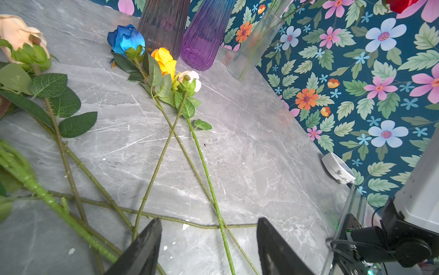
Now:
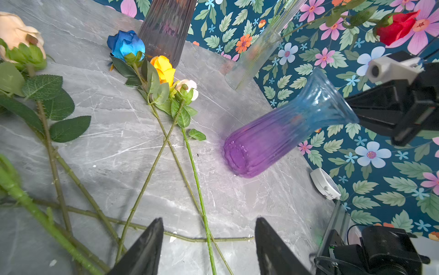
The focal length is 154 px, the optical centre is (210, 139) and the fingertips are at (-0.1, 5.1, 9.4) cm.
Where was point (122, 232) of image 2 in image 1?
[136, 221]
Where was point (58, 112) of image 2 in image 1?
[66, 109]
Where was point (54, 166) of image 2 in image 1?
[65, 159]
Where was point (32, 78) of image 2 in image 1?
[38, 76]
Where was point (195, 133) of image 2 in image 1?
[201, 123]
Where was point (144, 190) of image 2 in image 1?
[153, 180]
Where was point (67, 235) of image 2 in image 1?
[82, 224]
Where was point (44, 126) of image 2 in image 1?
[53, 122]
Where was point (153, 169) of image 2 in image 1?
[161, 160]
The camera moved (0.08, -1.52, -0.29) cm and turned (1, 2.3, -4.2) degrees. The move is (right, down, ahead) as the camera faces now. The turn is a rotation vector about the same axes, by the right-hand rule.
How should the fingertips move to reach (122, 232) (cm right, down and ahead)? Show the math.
In image 1: (136, 221)
Lens distortion: small
Without the rotation = (136, 221) rotated by (-1, -2.3, 4.2) degrees = (121, 220)
Disparity in y = 220 - 232 = -12 px
Pixels from centre = 220 - 139 = 81 px
Depth = (focal length * move down - pixels from centre * move ahead) / disparity = (154 * (-1.52) - 81 * (-0.29)) / (-12) = (-234.08 - (-23.49)) / (-12) = -210.59 / (-12) = 17.5 cm
Right of the camera ≈ -10.0 cm
Down from the camera ≈ 9.9 cm
From the fingertips = (right, down, depth) - fingertips = (-10.0, 9.9, 17.5) - (-0.1, 5.1, 9.4) = (-9.9, 4.8, 8.1) cm
If I closed now, would that point be between the fingertips? no
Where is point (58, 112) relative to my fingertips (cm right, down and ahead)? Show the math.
In image 1: (66, 109)
Lens distortion: small
Without the rotation = (66, 109) rotated by (-1, -2.3, 4.2) degrees = (57, 100)
Disparity in y = 100 - 112 = -12 px
Pixels from centre = 100 - 139 = -39 px
Depth = (focal length * move down - pixels from centre * move ahead) / disparity = (154 * (-1.52) - (-39) * (-0.29)) / (-12) = (-234.08 - 11.31) / (-12) = -245.39 / (-12) = 20.4 cm
Right of the camera ≈ -20.3 cm
Down from the camera ≈ -3.4 cm
From the fingertips = (right, down, depth) - fingertips = (-20.3, -3.4, 20.4) - (-0.1, 5.1, 9.4) = (-20.2, -8.5, 11.0) cm
If I closed now, would that point be between the fingertips? no
